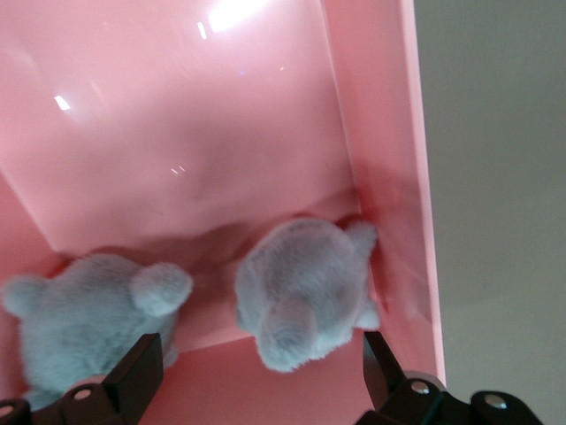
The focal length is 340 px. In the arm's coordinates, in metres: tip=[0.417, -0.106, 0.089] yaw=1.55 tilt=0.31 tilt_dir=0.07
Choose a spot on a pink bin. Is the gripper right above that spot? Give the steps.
Pink bin: pixel (172, 127)
Where the gripper would land: (263, 286)
Gap right in the image ≈ -0.056 m
Gap up in the image ≈ 0.083 m
Image right, in the arm's axes = (cos(yaw), sin(yaw)) = (cos(1.55), sin(1.55)) = (0.021, 1.000)
Image up, in the arm's axes = (-sin(yaw), cos(yaw)) = (-1.000, 0.021)
Move = gap right × image right + gap up × image up = -0.056 × (0.021, 1.000) + 0.083 × (-1.000, 0.021) = (-0.084, -0.054) m
Goal = tip + move = (0.417, -0.106) + (-0.084, -0.054) = (0.333, -0.160) m
Distance to move = √((-0.084)² + (-0.054)²) = 0.100 m
Lined up (within 0.02 m)? 0.100 ≥ 0.02, so no
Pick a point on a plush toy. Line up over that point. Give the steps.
Plush toy: pixel (302, 282)
Where the gripper would land: (263, 286)
Gap right in the image ≈ 0.022 m
Gap up in the image ≈ 0.005 m
Image right, in the arm's axes = (cos(yaw), sin(yaw)) = (cos(1.55), sin(1.55)) = (0.021, 1.000)
Image up, in the arm's axes = (-sin(yaw), cos(yaw)) = (-1.000, 0.021)
Move = gap right × image right + gap up × image up = 0.022 × (0.021, 1.000) + 0.005 × (-1.000, 0.021) = (-0.005, 0.022) m
Goal = tip + move = (0.417, -0.106) + (-0.005, 0.022) = (0.412, -0.084) m
Distance to move = √((-0.005)² + 0.022²) = 0.023 m
Lined up already (within 0.02 m)? 0.023 ≥ 0.02, so no
